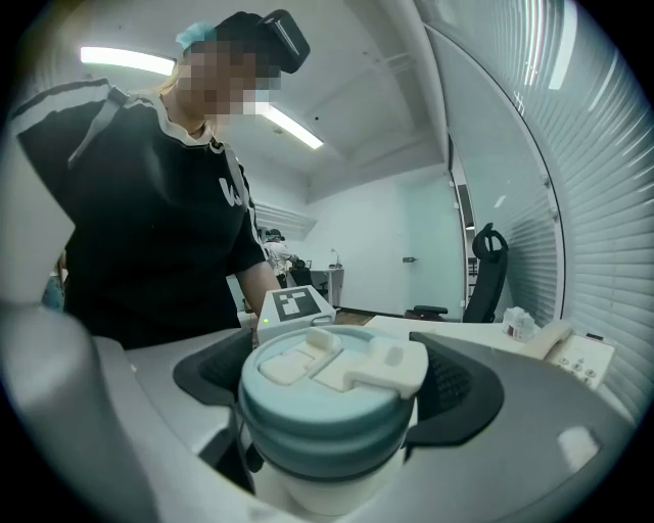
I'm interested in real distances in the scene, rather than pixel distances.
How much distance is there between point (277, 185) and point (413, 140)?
9.699ft

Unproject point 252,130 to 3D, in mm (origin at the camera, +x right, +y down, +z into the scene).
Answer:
(-1387, -2386, 2181)

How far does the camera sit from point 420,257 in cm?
213.5

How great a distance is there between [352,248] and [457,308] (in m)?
2.059

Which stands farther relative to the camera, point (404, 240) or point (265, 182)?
point (265, 182)

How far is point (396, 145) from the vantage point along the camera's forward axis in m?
2.295

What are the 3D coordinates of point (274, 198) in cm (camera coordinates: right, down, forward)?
(-122.3, -138.3, 327.7)

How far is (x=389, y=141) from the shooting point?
2374mm

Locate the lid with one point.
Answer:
(327, 398)

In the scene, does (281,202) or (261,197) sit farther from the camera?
(281,202)

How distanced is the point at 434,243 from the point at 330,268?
2053 millimetres

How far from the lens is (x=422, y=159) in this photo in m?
2.022

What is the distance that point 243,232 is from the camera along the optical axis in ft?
1.129

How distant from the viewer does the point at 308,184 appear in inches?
152.16

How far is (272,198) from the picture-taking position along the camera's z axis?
323.6 centimetres

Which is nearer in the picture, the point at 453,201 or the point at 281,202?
the point at 453,201

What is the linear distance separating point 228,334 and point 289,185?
4047 mm

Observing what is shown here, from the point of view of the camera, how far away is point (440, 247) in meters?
1.927
